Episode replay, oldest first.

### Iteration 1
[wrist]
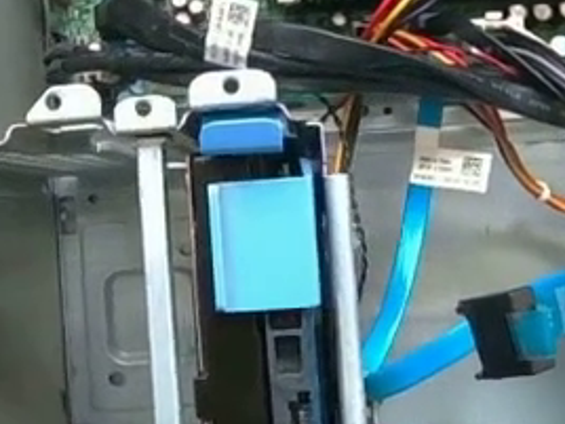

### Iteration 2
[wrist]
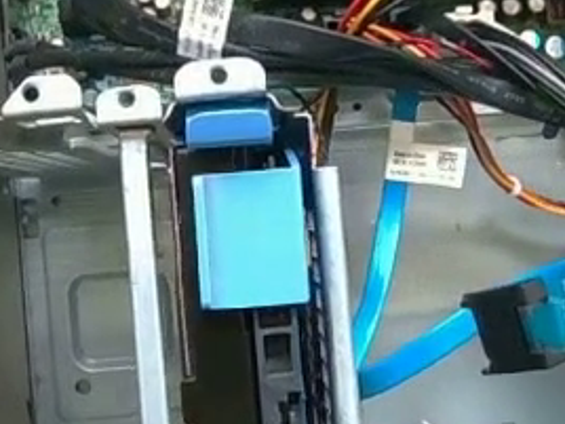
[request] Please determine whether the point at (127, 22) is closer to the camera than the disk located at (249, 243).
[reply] No
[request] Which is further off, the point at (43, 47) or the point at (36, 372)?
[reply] The point at (36, 372)
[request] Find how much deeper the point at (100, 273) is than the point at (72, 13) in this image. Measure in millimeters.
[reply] 53 millimetres
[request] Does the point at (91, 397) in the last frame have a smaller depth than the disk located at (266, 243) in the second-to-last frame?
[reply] No
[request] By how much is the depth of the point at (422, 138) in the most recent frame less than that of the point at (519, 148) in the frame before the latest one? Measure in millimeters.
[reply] 52 millimetres
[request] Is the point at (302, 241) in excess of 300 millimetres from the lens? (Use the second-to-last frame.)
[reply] No
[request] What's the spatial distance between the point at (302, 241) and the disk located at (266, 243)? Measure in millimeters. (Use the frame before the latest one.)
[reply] 7 millimetres
